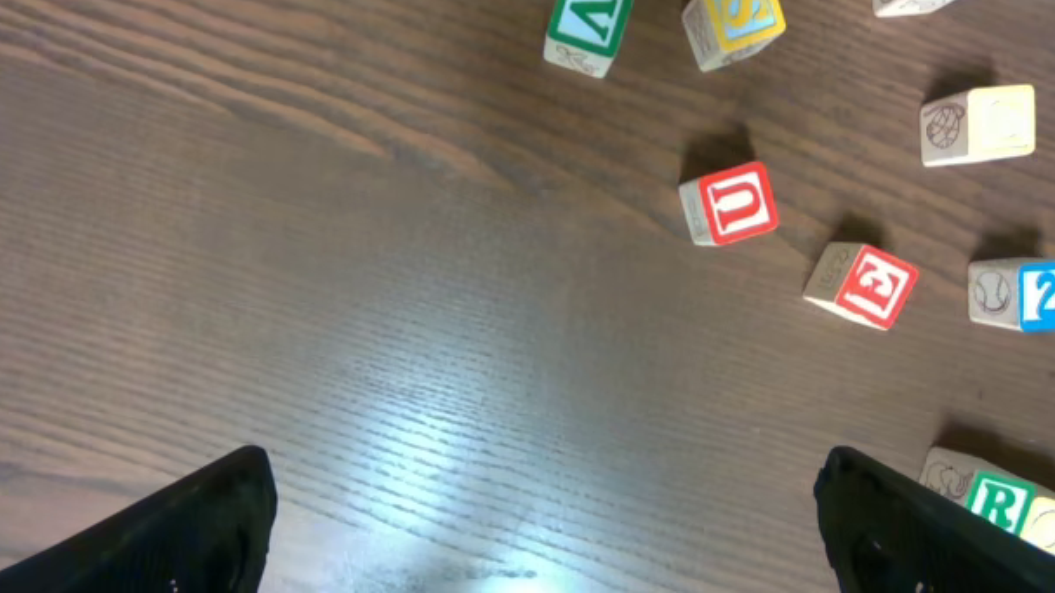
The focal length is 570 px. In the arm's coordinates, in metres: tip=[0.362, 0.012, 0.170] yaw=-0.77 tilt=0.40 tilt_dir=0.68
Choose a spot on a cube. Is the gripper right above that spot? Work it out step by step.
Cube: at (732, 13)
Where the gripper would land: (520, 330)
Gap right in the image: about 0.087 m
Gap up in the image: about 0.139 m
Image right, in the arm's axes = (cos(yaw), sin(yaw)) = (cos(-0.77), sin(-0.77)) = (0.718, -0.696)
Image up, in the arm's axes = (-sin(yaw), cos(yaw)) = (0.696, 0.718)
Move = gap right * image right + gap up * image up = 0.087 * (0.718, -0.696) + 0.139 * (0.696, 0.718) = (0.159, 0.039) m
New position = tip + move = (0.362, 0.012) + (0.159, 0.039) = (0.521, 0.051) m
Distance to move = sqrt(0.159^2 + 0.039^2) = 0.164 m
Lined up (within 0.02 m)? 0.164 >= 0.02, so no
